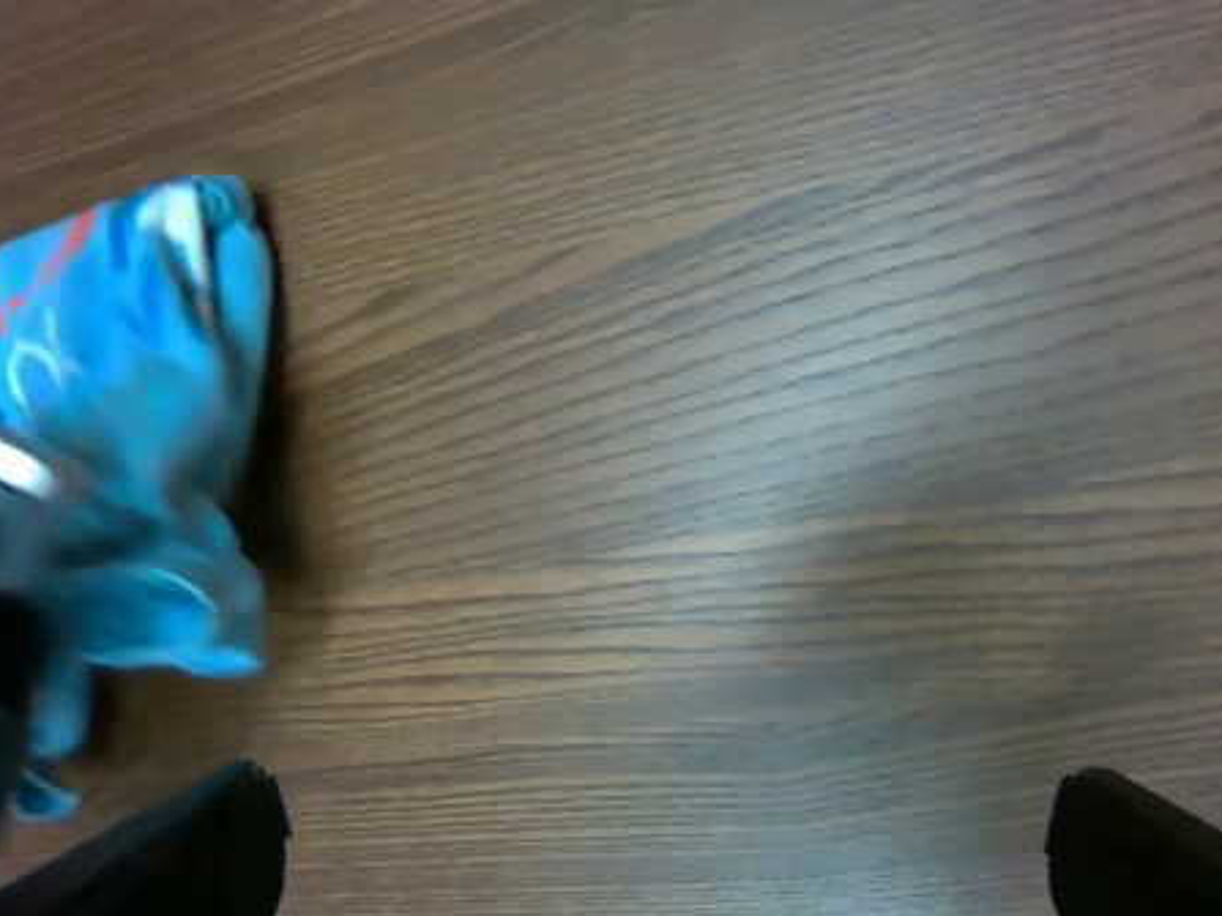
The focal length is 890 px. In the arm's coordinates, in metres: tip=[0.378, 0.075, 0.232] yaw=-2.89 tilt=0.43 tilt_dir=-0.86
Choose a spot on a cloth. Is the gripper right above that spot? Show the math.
Cloth: at (86, 337)
Where the gripper would land: (795, 552)
Offset right in the picture ≈ -0.258 m
Offset up in the picture ≈ 0.078 m
Picture right, in the arm's axes = (cos(yaw), sin(yaw)) = (cos(-2.89), sin(-2.89)) = (-0.969, -0.249)
Picture up, in the arm's axes = (-sin(yaw), cos(yaw)) = (0.249, -0.969)
Move = offset right × picture right + offset up × picture up = -0.258 × (-0.969, -0.249) + 0.078 × (0.249, -0.969) = (0.269, -0.011) m
Goal = tip + move = (0.378, 0.075) + (0.269, -0.011) = (0.647, 0.064) m
Distance to move = √(0.269² + (-0.011)²) = 0.269 m
Lined up (within 0.02 m)? 0.269 ≥ 0.02, so no
